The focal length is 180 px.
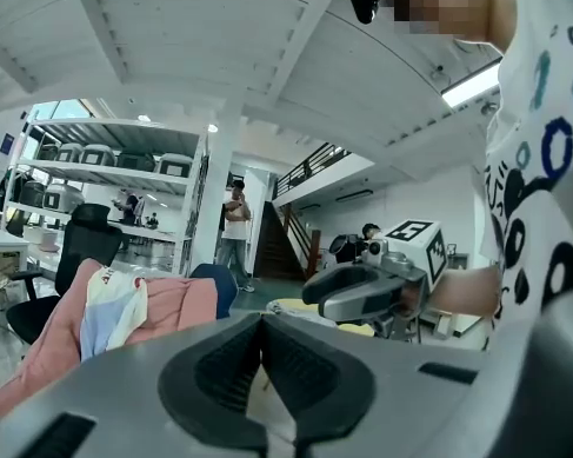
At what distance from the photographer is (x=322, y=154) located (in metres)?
4.954

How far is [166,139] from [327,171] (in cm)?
370.9

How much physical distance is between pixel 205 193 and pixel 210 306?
4.129 ft

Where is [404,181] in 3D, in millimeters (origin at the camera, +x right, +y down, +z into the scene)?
(2627, -1016, 3608)

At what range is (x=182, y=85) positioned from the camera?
153.4 centimetres

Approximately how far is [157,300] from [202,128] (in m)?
1.267

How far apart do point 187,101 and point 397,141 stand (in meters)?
3.066

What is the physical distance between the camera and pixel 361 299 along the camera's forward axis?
0.174 m

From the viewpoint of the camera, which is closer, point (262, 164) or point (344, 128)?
point (344, 128)

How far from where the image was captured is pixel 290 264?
476.9 centimetres

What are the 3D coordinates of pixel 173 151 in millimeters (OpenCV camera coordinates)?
(-1140, -813, 1503)

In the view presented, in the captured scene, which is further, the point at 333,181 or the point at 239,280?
the point at 333,181

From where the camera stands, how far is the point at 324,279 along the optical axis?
0.730 feet

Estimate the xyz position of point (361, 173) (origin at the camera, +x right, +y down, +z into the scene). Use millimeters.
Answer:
(1499, -1074, 3358)

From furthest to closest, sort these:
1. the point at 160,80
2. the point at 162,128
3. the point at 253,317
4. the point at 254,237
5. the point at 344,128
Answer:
the point at 254,237 → the point at 344,128 → the point at 160,80 → the point at 162,128 → the point at 253,317

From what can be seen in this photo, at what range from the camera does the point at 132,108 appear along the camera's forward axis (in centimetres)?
401.1

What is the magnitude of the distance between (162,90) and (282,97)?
148.6 centimetres

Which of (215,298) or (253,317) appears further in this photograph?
(215,298)

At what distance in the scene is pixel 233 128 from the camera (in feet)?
5.719

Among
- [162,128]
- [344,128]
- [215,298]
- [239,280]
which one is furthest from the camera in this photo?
[239,280]

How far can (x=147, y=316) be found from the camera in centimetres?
55.2

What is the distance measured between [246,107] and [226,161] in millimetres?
820

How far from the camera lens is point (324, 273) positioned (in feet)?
0.776
